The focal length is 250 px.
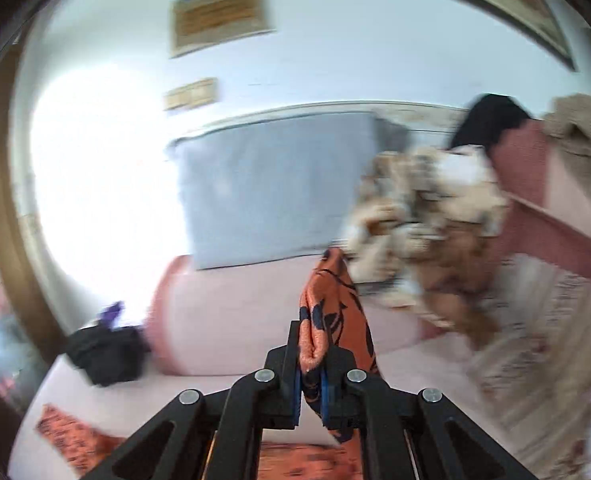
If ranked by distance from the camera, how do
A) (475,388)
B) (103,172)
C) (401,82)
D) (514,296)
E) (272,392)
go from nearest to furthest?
1. (272,392)
2. (475,388)
3. (514,296)
4. (401,82)
5. (103,172)

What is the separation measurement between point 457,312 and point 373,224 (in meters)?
0.254

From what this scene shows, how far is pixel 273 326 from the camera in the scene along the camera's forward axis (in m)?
0.511

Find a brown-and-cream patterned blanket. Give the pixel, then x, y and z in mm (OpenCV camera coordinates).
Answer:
(434,228), at (314, -31, 493)

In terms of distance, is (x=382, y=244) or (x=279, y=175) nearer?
(x=382, y=244)

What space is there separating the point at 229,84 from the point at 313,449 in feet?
2.843

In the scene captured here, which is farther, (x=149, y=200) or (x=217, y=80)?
(x=149, y=200)

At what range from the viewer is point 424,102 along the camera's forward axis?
591 mm

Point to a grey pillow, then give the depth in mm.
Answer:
(263, 196), 588 mm

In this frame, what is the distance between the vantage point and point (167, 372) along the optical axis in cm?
52.5

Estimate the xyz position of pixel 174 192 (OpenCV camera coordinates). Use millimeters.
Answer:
(-375, -153, 690)

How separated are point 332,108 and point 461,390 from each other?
721 millimetres

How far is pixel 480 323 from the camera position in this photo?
0.365 meters

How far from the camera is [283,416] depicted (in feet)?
0.196

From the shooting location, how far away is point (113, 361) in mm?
451

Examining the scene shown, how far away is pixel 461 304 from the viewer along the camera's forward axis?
0.388m

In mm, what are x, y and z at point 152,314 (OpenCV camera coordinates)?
(-385, 188, 553)

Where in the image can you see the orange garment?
(335, 308)

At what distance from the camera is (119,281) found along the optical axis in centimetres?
79.7

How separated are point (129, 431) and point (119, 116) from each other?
0.918m
